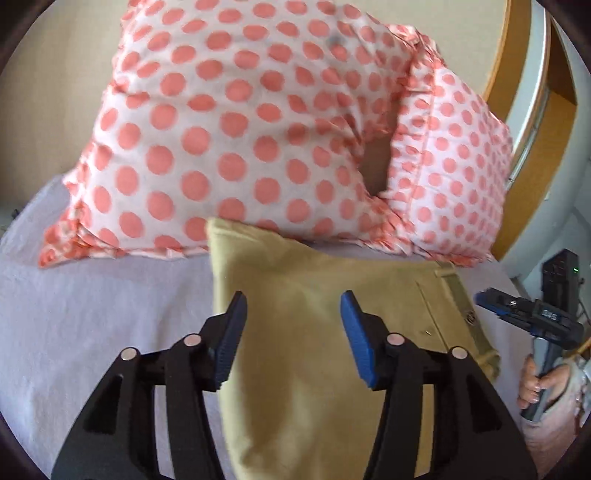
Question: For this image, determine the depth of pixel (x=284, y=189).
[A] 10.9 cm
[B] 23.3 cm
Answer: [B]

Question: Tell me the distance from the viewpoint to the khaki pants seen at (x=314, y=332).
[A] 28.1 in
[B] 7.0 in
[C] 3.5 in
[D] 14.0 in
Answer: [B]

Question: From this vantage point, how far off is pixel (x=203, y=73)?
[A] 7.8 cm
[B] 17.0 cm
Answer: [B]

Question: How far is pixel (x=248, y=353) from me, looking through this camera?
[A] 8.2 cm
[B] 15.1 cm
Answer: [B]

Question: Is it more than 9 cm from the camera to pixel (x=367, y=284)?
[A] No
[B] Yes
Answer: [B]

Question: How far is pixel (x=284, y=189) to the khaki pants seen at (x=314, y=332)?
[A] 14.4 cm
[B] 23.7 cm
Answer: [A]

